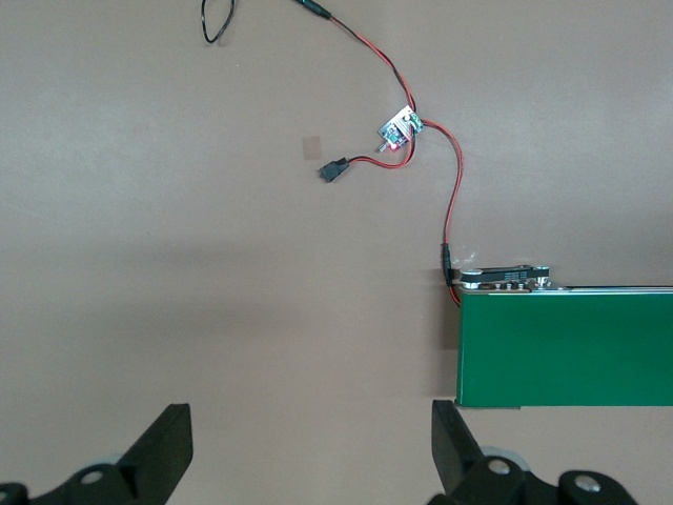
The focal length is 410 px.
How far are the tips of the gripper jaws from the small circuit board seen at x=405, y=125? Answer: 43.8 cm.
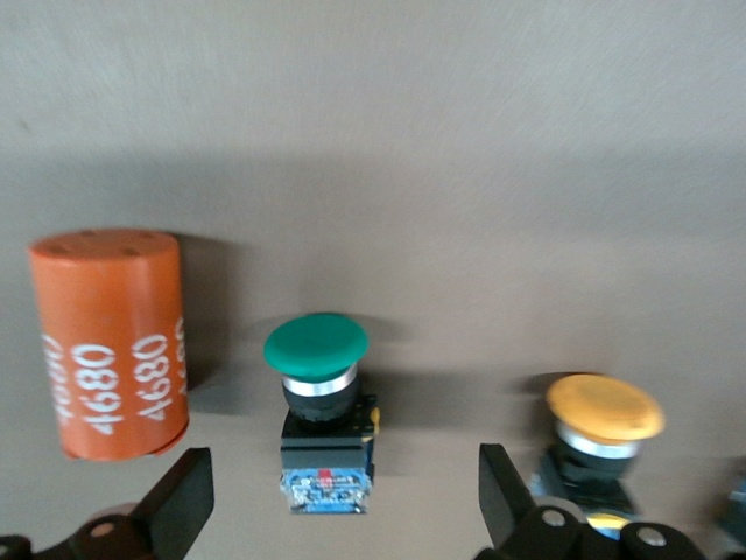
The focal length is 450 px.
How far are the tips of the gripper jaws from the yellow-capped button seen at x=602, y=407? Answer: 9.6 cm.
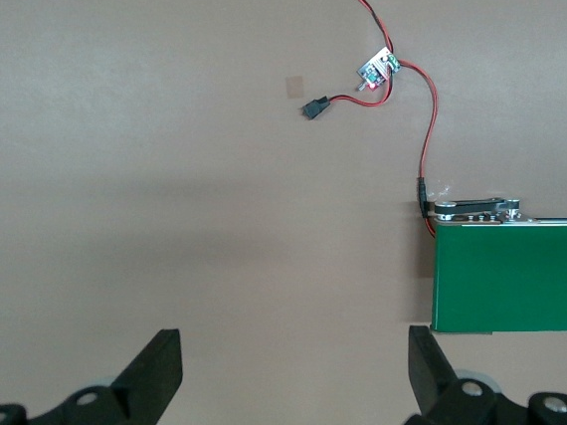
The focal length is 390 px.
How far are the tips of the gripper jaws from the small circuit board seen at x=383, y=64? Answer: 43.9 cm.
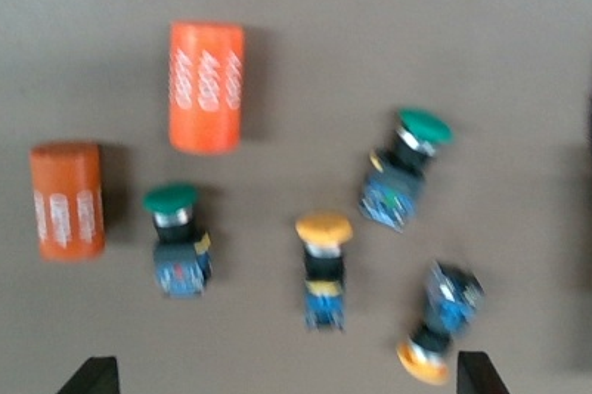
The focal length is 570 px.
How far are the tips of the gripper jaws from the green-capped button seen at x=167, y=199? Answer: 26.5 cm.
